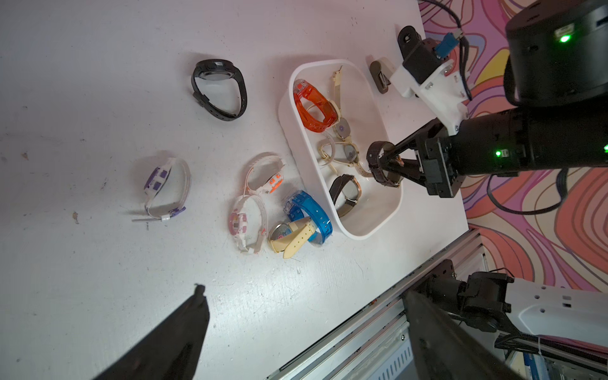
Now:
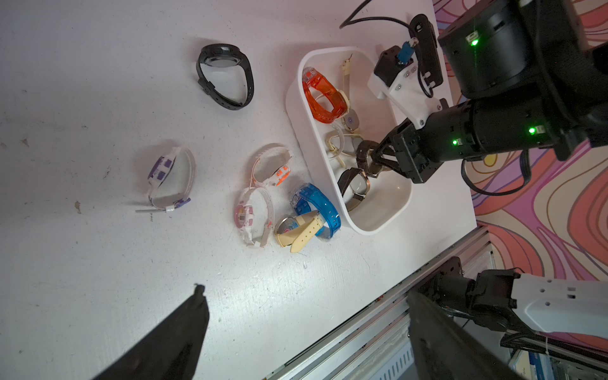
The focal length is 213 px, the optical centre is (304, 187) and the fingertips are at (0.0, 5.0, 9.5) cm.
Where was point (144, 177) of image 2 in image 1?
[141, 187]
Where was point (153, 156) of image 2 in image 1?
[149, 167]
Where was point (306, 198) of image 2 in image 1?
[298, 205]
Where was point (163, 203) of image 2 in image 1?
[159, 212]
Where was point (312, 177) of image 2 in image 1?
[304, 184]
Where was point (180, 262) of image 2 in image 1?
[175, 270]
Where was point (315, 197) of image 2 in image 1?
[307, 204]
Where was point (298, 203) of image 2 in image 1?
[291, 210]
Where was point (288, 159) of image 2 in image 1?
[281, 167]
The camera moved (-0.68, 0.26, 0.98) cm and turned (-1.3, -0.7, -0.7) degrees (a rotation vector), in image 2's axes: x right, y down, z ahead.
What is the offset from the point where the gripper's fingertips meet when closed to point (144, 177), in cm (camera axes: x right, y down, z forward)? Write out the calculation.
In image 1: (141, 187)
Lens distortion: small
With the camera's turn undone = (141, 187) rotated by (1.3, 0.7, 0.7) degrees = (145, 180)
Parallax in y = 180 - 177 = 3 px, too small to triangulate
Estimated depth ≈ 22.2 cm
Right of the camera = (x - centre x) · depth / focal length = (144 - 304) · 22.2 / 213 = -16.7 cm
Down from the camera = (y - centre y) · depth / focal length = (177 - 187) · 22.2 / 213 = -1.0 cm
From the fingertips = (right, down, depth) - fingertips = (-16.7, -1.0, 22.2) - (0.0, 5.0, 9.5) = (-16.7, -6.0, 12.7) cm
Is that point where the fingertips would close? no
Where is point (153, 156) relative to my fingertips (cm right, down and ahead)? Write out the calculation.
In image 1: (149, 167)
Lens distortion: small
With the camera's turn undone = (149, 167) rotated by (1.3, 0.7, 0.7) degrees = (153, 160)
Parallax in y = 160 - 156 = 4 px, too small to triangulate
Estimated depth ≈ 22.8 cm
Right of the camera ≈ -16.3 cm
Down from the camera ≈ -3.0 cm
From the fingertips = (right, down, depth) - fingertips = (-16.3, -3.0, 22.8) - (0.0, 5.0, 9.5) = (-16.3, -8.0, 13.3) cm
Is that point where the fingertips would close? no
